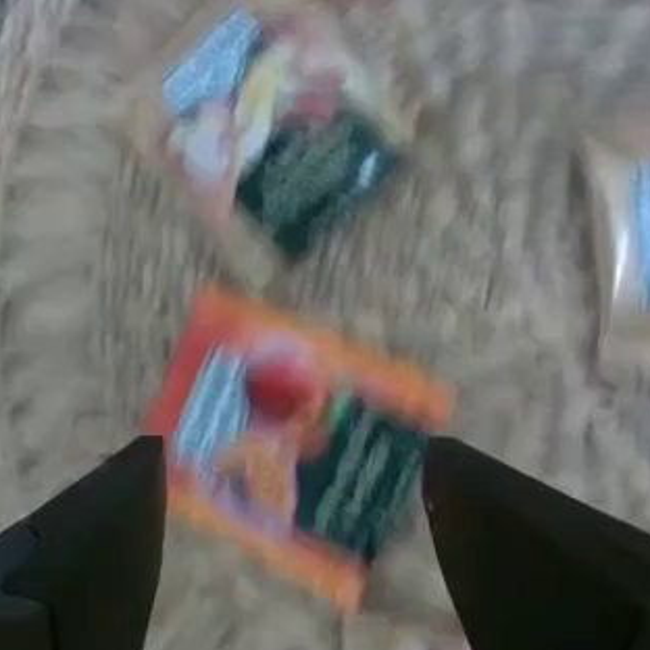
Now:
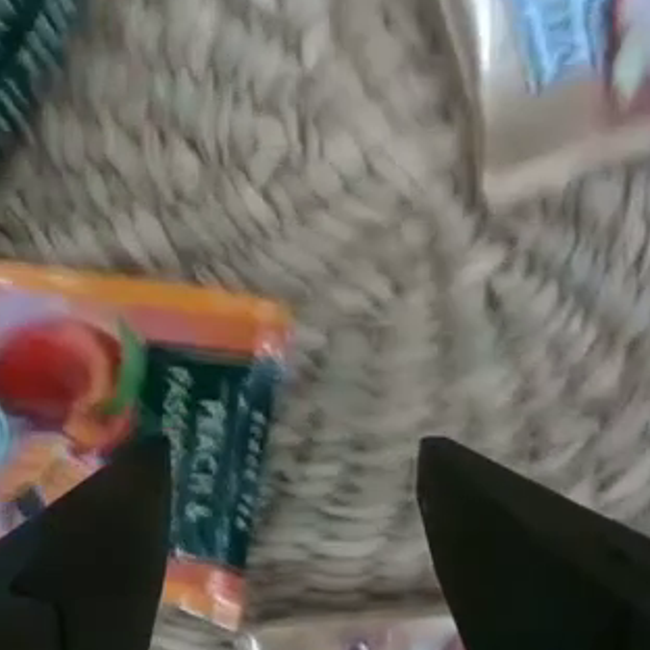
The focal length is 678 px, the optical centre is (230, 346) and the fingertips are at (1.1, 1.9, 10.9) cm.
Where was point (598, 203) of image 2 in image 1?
out of view
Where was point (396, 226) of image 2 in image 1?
[537, 359]
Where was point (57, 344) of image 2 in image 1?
[295, 371]
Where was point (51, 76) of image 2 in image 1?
[345, 218]
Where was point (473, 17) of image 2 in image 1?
[615, 249]
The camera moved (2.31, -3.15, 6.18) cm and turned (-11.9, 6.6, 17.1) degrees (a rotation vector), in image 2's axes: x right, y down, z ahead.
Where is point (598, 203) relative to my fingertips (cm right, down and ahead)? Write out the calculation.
Same point in image 1: out of view, so can't triangulate
Depth by eye: about 11.1 cm
Right of the camera = (x - centre x) * depth / focal length = (598 - 230) * 11.1 / 678 = 6.0 cm
Down from the camera = (y - centre y) * depth / focal length = (203 - 346) * 11.1 / 678 = -2.3 cm
From the fingertips = (right, down, depth) - fingertips = (6.0, -2.3, 11.1) - (1.1, 1.9, 10.9) = (4.9, -4.2, 0.2) cm
If I closed now, would that point be between the fingertips? no
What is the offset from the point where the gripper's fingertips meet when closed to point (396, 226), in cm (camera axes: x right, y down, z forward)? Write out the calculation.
Same point in image 1: (537, 359)
Lens distortion: small
With the camera's turn undone = (537, 359) rotated by (11.9, -6.6, -17.1) degrees = (426, 142)
Disparity in y = 142 - 226 = -84 px
Pixels from centre = 142 - 346 = -204 px
Depth = (focal length * move down - pixels from centre * move ahead) / disparity = (678 * (-3.15) - (-204) * 6.18) / (-84) = (-2135.7 - (-1260.72)) / (-84) = -874.98 / (-84) = 10.4 cm
Right of the camera = (x - centre x) * depth / focal length = (396 - 230) * 10.4 / 678 = 2.5 cm
Down from the camera = (y - centre y) * depth / focal length = (226 - 346) * 10.4 / 678 = -1.8 cm
From the fingertips = (right, down, depth) - fingertips = (2.5, -1.8, 10.4) - (1.1, 1.9, 10.9) = (1.4, -3.7, -0.5) cm
If I closed now, would that point be between the fingertips? no
